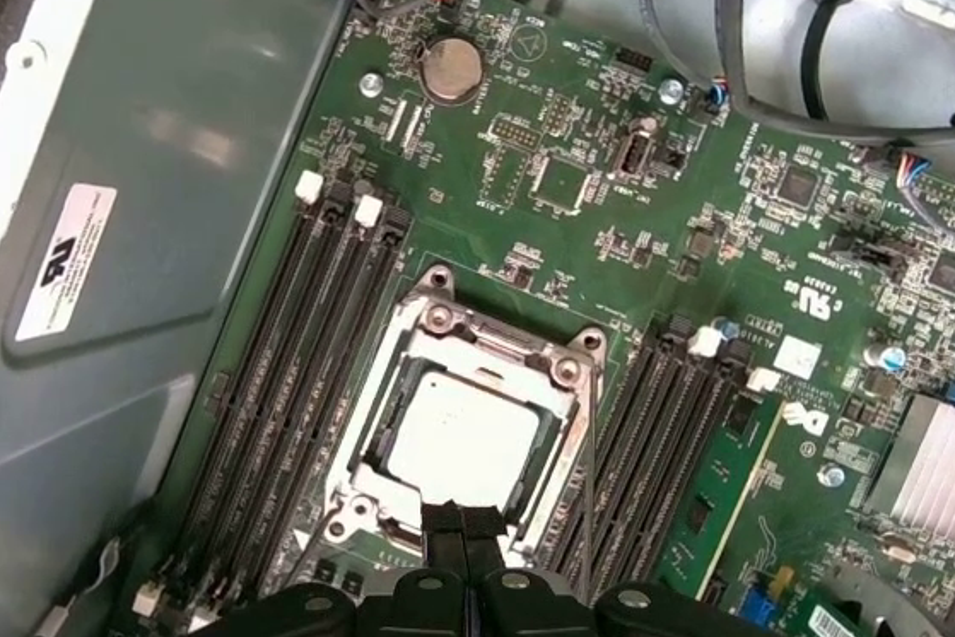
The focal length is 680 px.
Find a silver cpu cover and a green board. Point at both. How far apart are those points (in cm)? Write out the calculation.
Silver cpu cover: at (472, 407), depth ≈ 22.3 cm
Green board: at (559, 243), depth ≈ 22.9 cm
Difference across the image ≈ 6.2 cm
Depth difference = 22.9 − 22.3 = 0.6 cm
Distance = √(difference across the image² + depth difference²) = √(6.2² + 0.6²) = 6.2 cm
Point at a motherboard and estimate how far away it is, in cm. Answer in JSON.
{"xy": [574, 299], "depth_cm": 22.9}
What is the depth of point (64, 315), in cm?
13.1
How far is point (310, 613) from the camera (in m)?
0.097
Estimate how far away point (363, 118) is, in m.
0.231
